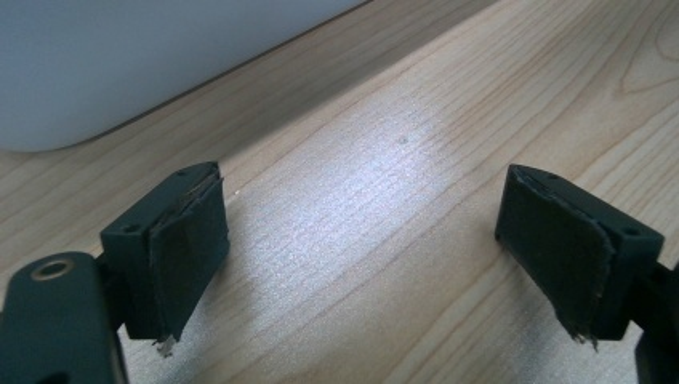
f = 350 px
Which of the point at (68, 271) and the point at (634, 199) is at the greater distance from the camera? -> The point at (634, 199)
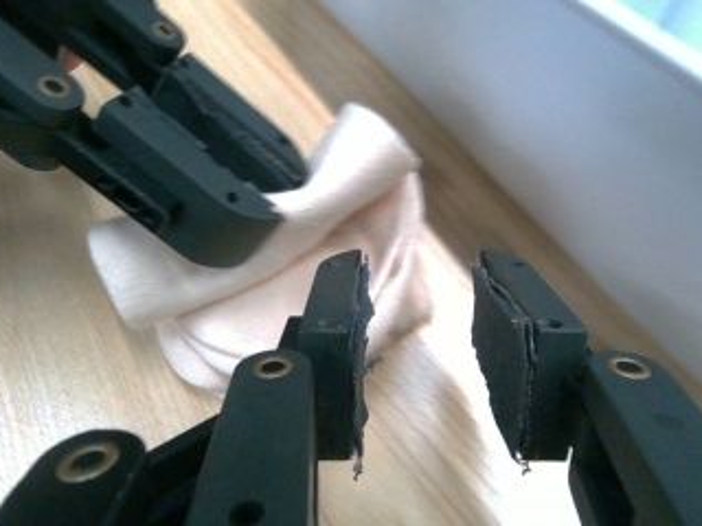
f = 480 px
Which of the point at (137, 261) and the point at (246, 380) is at the greater distance from the camera? -> The point at (137, 261)
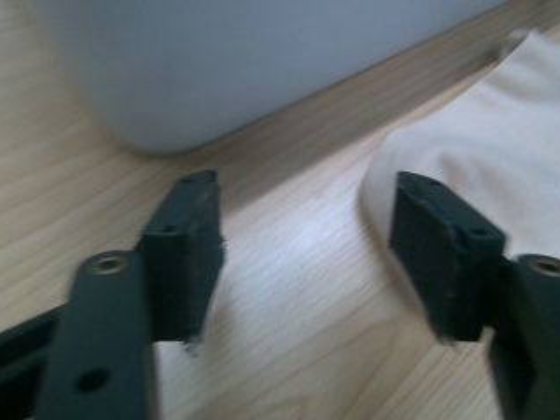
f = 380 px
Which of the point at (209, 146) and the point at (384, 363) is at the greater distance from the camera? -> The point at (209, 146)
